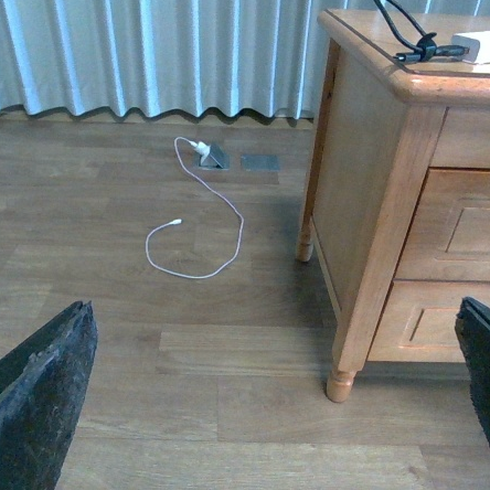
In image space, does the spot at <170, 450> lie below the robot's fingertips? Yes.
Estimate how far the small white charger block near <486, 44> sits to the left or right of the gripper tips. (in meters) About 0.233 m to the right, I think.
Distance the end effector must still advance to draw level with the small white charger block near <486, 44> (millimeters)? The small white charger block near <486, 44>: 360 mm.
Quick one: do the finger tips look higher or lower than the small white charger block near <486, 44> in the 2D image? The finger tips are lower in the 2D image.
